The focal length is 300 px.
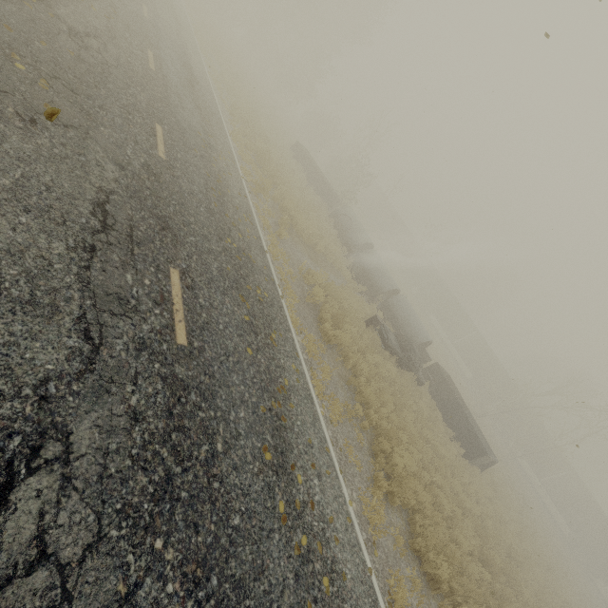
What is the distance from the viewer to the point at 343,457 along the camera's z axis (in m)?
7.05

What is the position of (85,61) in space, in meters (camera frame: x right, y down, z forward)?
(-4.82, -5.36, 6.71)

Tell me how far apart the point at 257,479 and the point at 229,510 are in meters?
0.67

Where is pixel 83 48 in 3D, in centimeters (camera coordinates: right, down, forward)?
(-502, -579, 691)

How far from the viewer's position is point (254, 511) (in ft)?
13.2

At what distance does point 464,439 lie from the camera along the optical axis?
56.8ft

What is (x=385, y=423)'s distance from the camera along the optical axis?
9812 millimetres

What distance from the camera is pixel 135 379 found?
3670 mm

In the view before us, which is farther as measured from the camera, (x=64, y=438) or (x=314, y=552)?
(x=314, y=552)

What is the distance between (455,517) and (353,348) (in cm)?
651

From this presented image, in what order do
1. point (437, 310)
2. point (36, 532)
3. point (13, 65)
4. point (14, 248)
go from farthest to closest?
point (437, 310), point (13, 65), point (14, 248), point (36, 532)

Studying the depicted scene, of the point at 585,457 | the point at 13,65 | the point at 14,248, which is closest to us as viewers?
the point at 14,248

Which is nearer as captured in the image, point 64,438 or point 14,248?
point 64,438

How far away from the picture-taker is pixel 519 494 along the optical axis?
24562mm

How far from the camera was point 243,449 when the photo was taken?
4434 mm

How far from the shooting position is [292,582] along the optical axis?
12.9ft

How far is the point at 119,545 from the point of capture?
2.72 meters

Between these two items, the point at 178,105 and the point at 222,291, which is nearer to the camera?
the point at 222,291

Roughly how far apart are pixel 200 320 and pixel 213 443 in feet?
6.57
